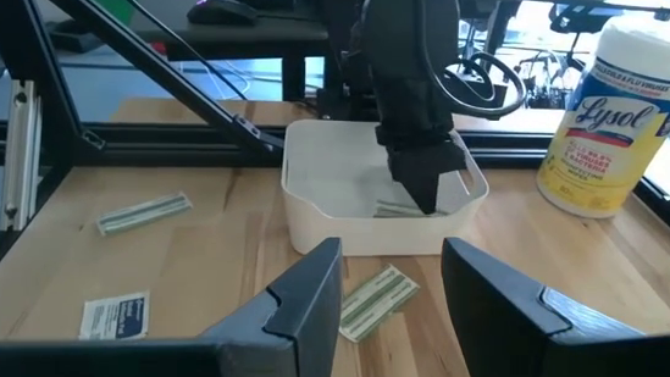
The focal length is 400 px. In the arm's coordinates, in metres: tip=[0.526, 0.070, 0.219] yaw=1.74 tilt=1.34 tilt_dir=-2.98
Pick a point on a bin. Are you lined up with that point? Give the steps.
Bin: at (330, 223)
Going straight down, the gripper lands: below the picture
Offset right in the picture ≈ -0.032 m
Offset up in the picture ≈ 0.195 m
Picture right, in the arm's axes = (cos(yaw), sin(yaw)) = (cos(1.74), sin(1.74)) = (-0.168, 0.986)
Picture up, in the arm's axes = (-sin(yaw), cos(yaw)) = (-0.986, -0.168)
Move = offset right × picture right + offset up × picture up = -0.032 × (-0.168, 0.986) + 0.195 × (-0.986, -0.168) = (-0.187, -0.064) m
Target = tip + move = (0.526, 0.070) + (-0.187, -0.064) = (0.339, 0.006) m
Distance to move = √((-0.187)² + (-0.064)²) = 0.198 m
Lined up (within 0.02 m)? 0.198 ≥ 0.02, so no
